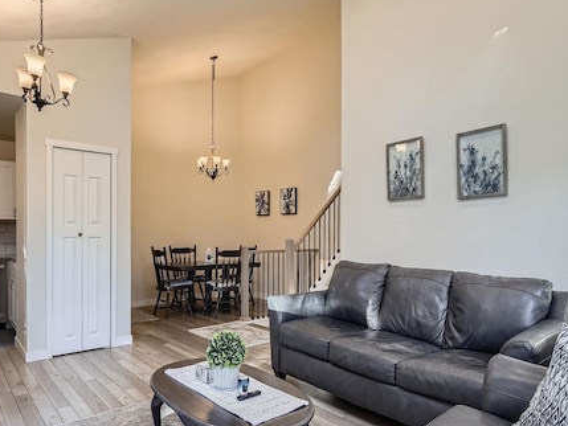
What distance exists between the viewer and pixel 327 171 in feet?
22.7

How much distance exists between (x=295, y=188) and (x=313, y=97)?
5.05 ft

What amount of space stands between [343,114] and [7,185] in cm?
446

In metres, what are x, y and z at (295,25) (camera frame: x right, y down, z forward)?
(0.18, -2.75, 6.50)

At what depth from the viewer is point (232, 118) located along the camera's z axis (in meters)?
8.81

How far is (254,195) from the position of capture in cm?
849

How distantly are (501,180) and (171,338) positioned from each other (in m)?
3.99

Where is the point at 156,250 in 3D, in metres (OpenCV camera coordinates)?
(-2.17, 0.65, 7.34)

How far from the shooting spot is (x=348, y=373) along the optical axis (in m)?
2.94

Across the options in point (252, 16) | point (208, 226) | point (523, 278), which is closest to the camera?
point (523, 278)

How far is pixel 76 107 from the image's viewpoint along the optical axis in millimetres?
4710

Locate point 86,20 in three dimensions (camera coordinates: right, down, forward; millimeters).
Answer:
(-1920, -1868, 4320)

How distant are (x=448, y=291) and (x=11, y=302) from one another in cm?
523

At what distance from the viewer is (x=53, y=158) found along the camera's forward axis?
14.8 ft

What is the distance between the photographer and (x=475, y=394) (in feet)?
7.42

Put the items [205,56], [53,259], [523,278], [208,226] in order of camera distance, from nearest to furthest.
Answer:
[523,278] < [53,259] < [205,56] < [208,226]

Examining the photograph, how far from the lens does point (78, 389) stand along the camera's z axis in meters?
3.50

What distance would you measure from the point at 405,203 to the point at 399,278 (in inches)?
37.9

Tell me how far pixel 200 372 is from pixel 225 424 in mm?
590

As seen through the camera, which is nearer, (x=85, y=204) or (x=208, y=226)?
(x=85, y=204)

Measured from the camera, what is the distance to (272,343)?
3.64 m

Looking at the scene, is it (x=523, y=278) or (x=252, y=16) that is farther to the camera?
(x=252, y=16)

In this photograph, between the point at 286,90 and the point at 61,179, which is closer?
the point at 61,179
